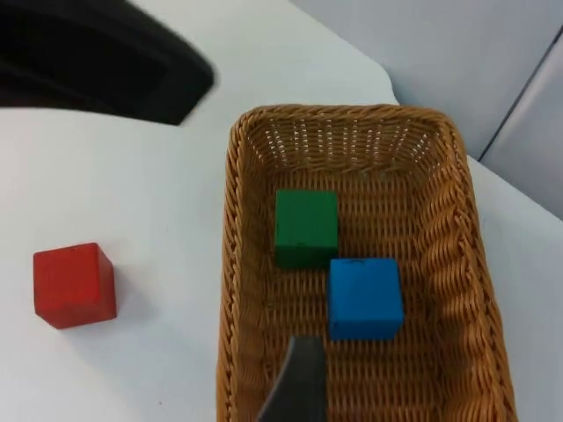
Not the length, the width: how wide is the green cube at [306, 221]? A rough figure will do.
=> about 0.05 meters
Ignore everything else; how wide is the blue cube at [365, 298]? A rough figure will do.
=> about 0.05 meters
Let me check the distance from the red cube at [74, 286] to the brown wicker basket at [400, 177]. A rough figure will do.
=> about 0.29 meters
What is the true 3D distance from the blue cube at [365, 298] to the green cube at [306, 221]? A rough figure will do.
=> about 0.08 meters
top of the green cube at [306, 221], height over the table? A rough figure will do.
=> about 0.06 meters
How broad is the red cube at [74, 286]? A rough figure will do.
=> about 0.06 meters
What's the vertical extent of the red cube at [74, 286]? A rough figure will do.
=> about 0.05 meters
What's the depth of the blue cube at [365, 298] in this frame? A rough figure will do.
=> about 0.39 meters
